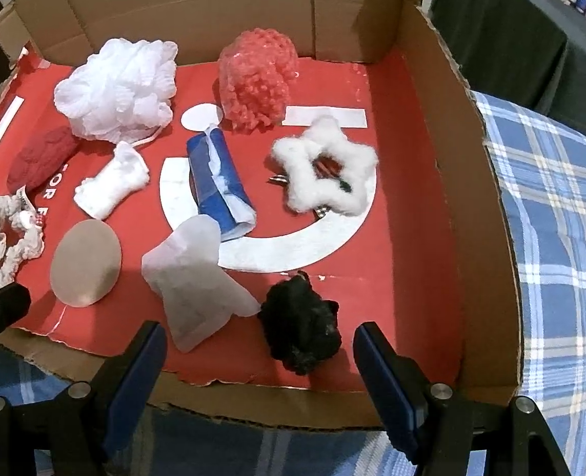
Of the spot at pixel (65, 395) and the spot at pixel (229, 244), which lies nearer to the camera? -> spot at pixel (65, 395)
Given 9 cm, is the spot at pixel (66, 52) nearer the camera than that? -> no
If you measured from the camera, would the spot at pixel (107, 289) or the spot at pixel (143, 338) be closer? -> spot at pixel (143, 338)
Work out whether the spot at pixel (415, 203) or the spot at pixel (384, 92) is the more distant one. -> spot at pixel (384, 92)
